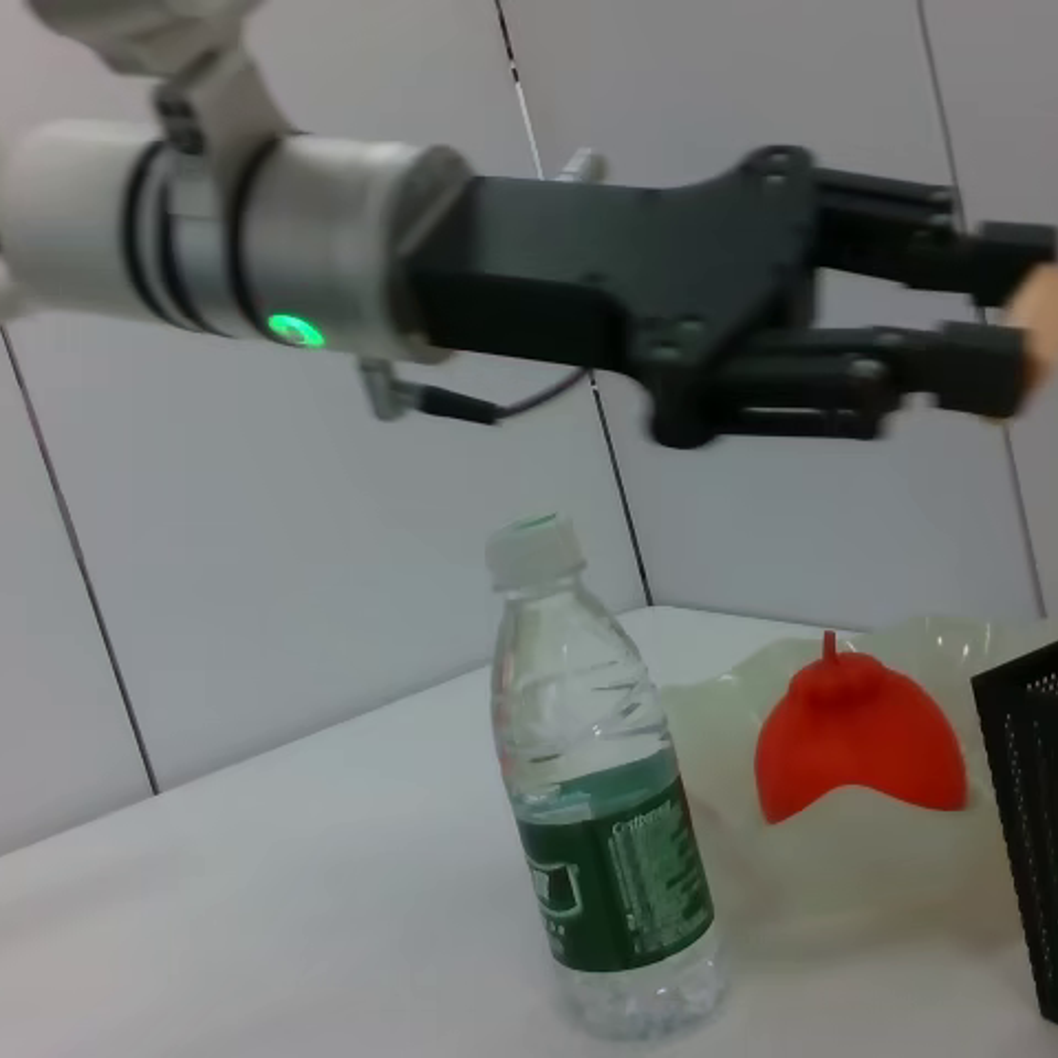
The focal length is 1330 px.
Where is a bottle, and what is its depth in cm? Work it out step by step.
Position in the image: (587, 754)
Edge pixels: (511, 800), (675, 755)
Span in pixels = sqrt((675 - 511)**2 + (800 - 755)**2) = 170 px
Actual span ~ 5.7 cm
Depth = focal length * actual span / span in pixels = 1330 * 5.7 / 170 = 44.6 cm
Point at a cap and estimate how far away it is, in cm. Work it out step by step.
Position in the image: (536, 549)
Edge pixels: (487, 564), (576, 538)
Span in pixels = sqrt((576 - 487)**2 + (564 - 538)**2) = 93 px
Actual span ~ 3.1 cm
Depth = focal length * actual span / span in pixels = 1330 * 3.1 / 93 = 44.3 cm
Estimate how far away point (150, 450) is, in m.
0.903
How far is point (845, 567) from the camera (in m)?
0.848
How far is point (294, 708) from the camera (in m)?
0.953
